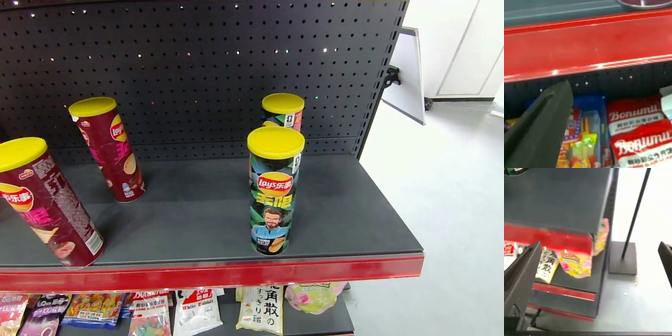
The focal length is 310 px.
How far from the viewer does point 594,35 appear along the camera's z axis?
24.1cm

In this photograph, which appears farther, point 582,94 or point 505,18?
point 582,94

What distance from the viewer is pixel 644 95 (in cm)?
73.7

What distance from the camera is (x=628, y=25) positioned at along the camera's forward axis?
235 millimetres

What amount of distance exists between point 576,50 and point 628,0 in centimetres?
5.4

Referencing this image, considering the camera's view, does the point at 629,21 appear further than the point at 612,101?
No

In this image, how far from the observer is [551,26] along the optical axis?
0.797 feet

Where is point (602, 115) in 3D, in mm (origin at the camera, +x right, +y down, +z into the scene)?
(34, 70, 683)

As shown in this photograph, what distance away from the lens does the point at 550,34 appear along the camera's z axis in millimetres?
244

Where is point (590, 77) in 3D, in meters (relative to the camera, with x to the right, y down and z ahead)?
(0.009, -0.013, 0.706)

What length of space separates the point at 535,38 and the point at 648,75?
492 millimetres

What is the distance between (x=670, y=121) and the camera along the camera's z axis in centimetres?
60.8

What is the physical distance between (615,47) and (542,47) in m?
0.053

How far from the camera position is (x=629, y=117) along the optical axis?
669mm

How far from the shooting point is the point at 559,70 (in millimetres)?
253

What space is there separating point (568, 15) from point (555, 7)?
0.015 meters

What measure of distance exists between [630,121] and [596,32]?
441 millimetres

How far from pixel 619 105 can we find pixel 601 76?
76mm

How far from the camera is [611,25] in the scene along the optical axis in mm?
237

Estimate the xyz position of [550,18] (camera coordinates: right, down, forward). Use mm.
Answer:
(-25, -47, 246)
